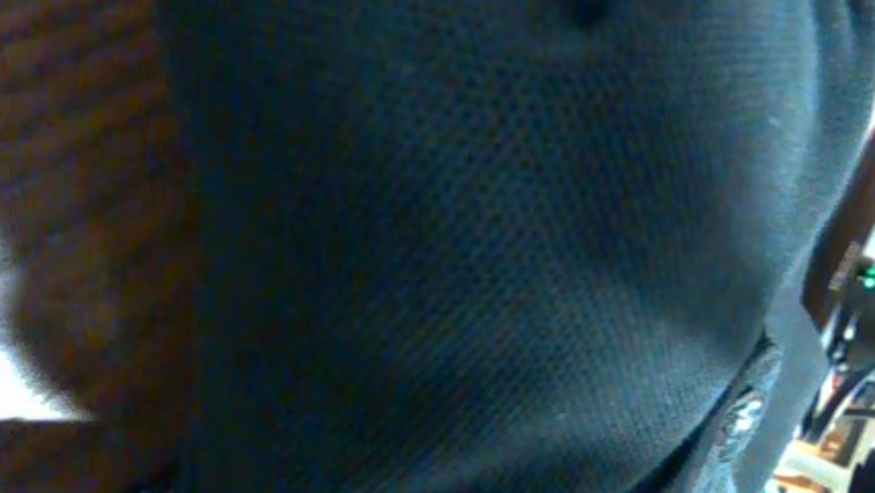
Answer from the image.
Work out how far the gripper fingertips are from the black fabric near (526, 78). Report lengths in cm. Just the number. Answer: 6.2
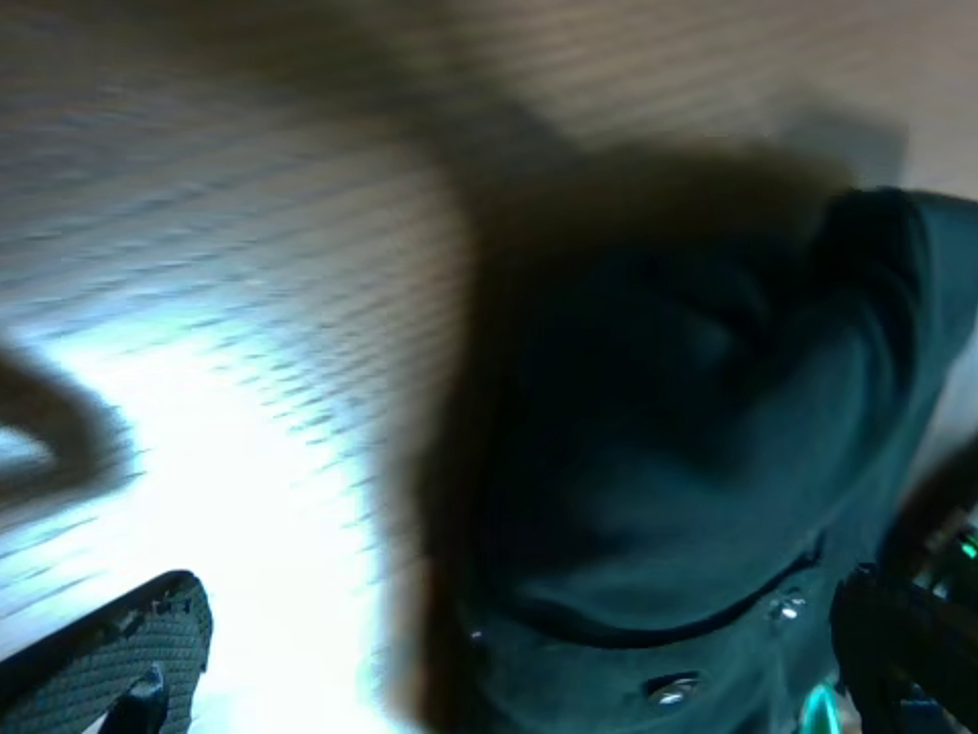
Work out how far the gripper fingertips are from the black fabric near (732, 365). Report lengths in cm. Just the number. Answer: 6.1
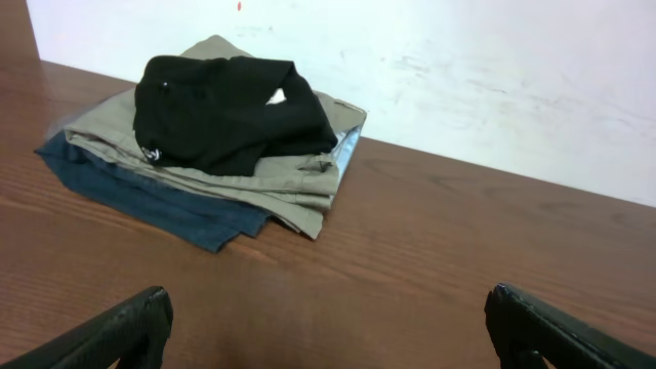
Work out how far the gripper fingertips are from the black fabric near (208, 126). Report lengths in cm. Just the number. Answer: 28.4
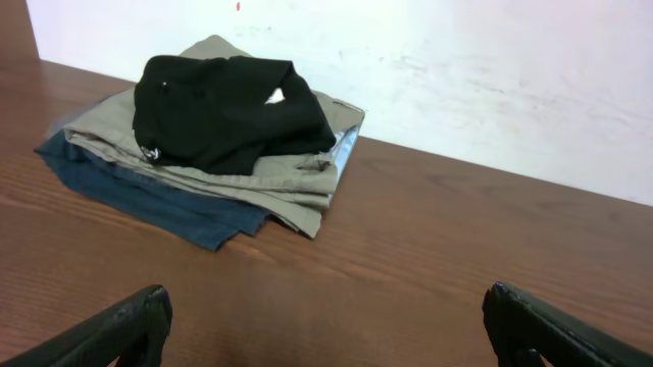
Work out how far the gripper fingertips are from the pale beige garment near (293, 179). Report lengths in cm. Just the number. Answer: 24.6
